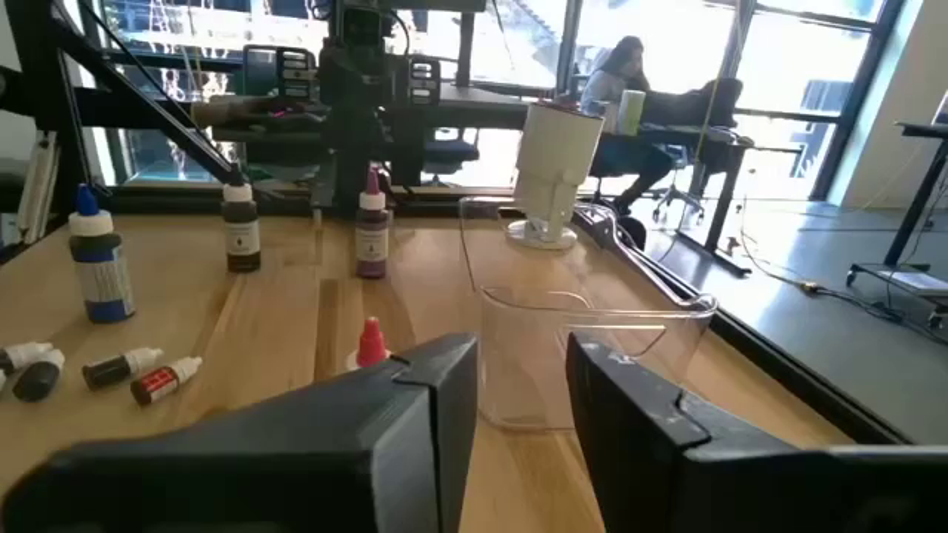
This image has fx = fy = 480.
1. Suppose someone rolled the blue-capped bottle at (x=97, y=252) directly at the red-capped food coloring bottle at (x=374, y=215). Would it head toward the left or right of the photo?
Right
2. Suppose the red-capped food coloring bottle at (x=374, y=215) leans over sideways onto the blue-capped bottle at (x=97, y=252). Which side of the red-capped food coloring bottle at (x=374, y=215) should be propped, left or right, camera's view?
Left
